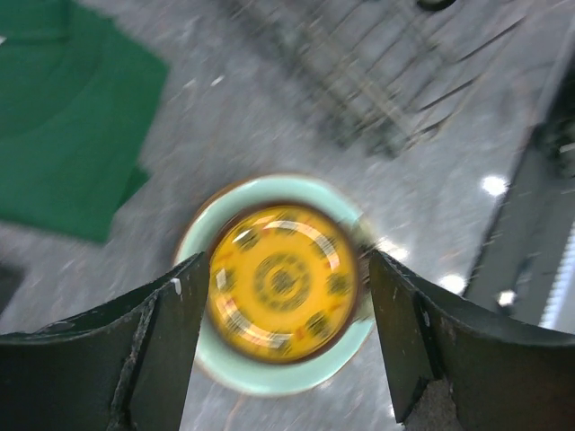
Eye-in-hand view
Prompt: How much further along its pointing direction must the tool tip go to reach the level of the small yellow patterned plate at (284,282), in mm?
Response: 83 millimetres along the approach axis.

